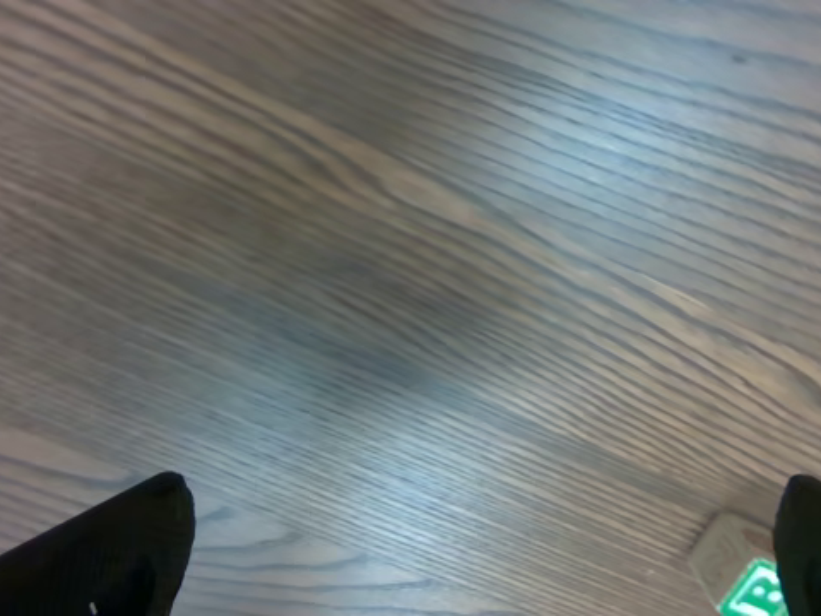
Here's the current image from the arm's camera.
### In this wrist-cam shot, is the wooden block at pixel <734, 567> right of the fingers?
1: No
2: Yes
2: Yes

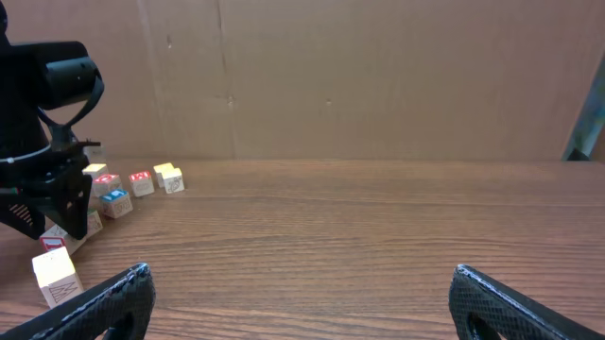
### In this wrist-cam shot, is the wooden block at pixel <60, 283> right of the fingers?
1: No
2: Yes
1: No

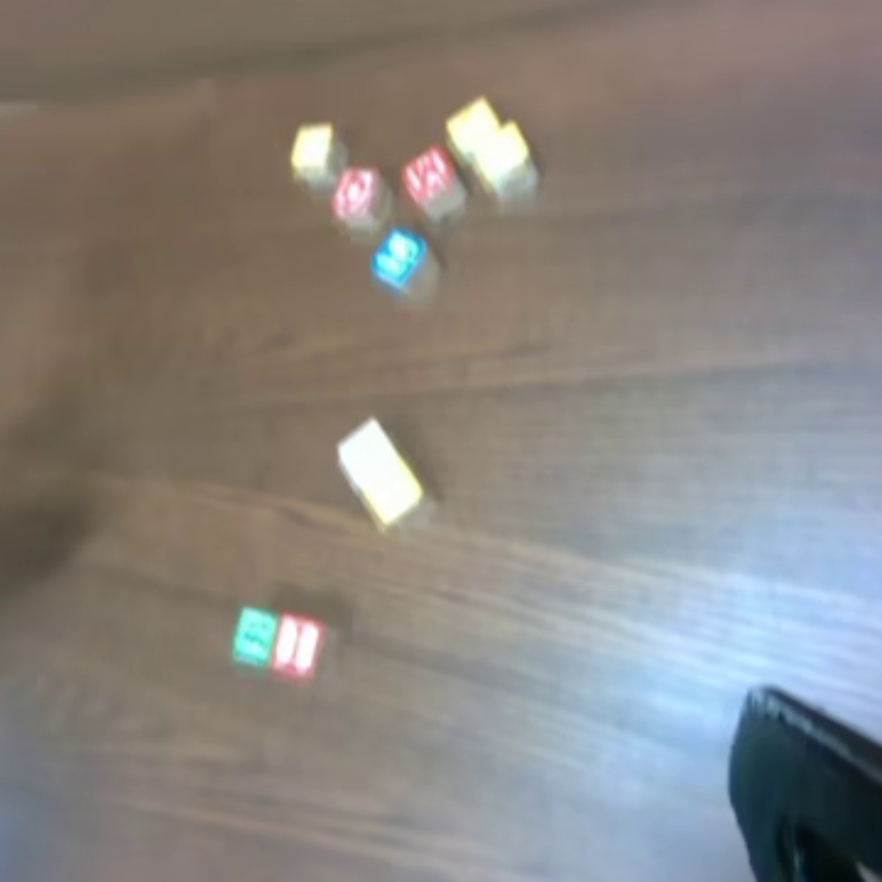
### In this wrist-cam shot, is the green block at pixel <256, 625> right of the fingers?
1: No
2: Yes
1: No

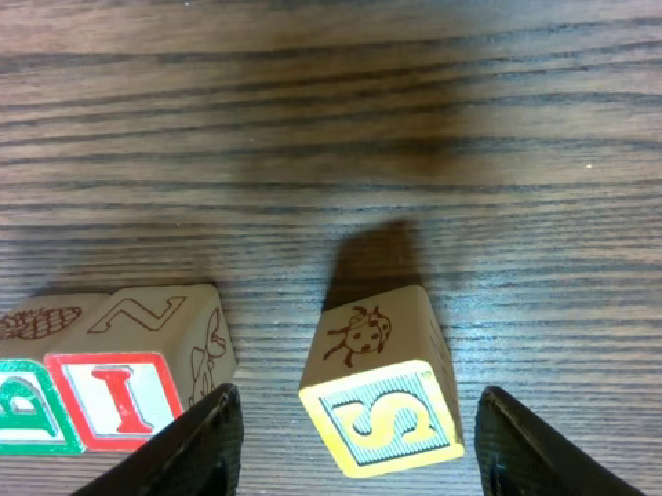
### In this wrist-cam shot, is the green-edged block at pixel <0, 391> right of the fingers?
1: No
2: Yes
1: No

